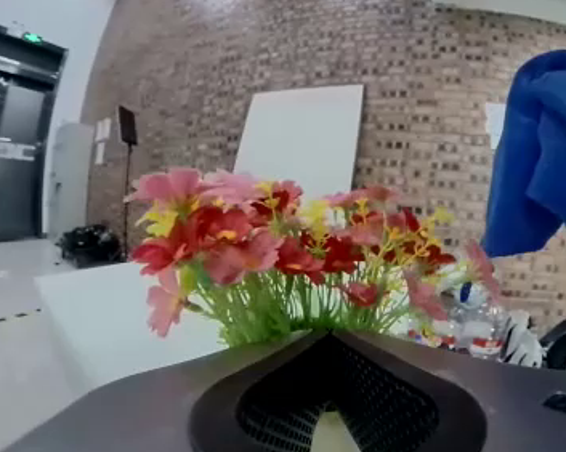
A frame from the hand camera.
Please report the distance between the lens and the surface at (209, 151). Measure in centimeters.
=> 212.5 cm
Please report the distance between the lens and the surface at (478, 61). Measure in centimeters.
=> 108.9 cm
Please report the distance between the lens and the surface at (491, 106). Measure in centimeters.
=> 109.4 cm
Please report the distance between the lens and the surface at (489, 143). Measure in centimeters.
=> 112.8 cm
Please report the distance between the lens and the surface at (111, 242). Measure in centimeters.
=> 283.0 cm
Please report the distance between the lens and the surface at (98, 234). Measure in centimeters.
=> 278.7 cm
